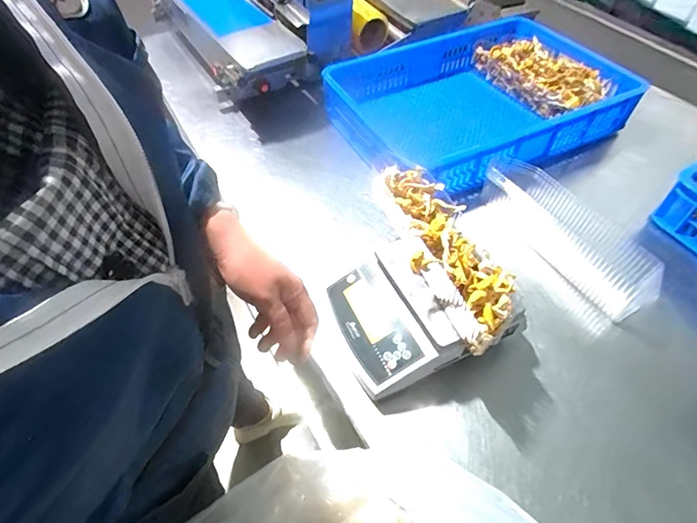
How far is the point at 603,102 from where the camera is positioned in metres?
0.922

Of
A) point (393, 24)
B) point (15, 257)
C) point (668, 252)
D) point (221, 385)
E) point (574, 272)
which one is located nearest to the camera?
point (15, 257)

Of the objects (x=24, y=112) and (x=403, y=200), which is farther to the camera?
(x=403, y=200)

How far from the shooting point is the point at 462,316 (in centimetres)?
56.0

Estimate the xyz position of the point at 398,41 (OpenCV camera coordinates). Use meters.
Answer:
(0.129, -0.570, 1.104)

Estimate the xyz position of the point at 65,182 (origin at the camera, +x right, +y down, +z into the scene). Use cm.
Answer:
(-10.4, -2.9, 15.0)

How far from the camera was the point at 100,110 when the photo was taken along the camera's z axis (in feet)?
0.533

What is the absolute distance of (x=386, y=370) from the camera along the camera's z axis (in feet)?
1.859

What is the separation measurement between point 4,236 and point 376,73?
107.6 centimetres

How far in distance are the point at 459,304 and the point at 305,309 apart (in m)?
0.233

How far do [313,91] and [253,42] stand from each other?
0.617 meters

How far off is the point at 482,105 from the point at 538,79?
5.33 inches

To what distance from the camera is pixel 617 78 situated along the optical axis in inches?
39.16

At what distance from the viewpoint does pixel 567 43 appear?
1039mm

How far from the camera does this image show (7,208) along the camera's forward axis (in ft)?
0.519

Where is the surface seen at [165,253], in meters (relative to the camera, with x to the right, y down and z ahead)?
(-0.100, -0.004, 0.227)

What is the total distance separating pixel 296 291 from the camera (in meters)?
0.428

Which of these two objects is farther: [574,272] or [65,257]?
[574,272]

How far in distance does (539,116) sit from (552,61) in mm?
155

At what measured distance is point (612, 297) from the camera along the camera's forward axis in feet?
2.266

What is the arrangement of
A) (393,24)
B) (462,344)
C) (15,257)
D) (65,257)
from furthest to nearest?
(393,24) > (462,344) > (65,257) > (15,257)

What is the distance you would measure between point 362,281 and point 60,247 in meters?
0.501

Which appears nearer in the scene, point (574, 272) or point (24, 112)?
point (24, 112)
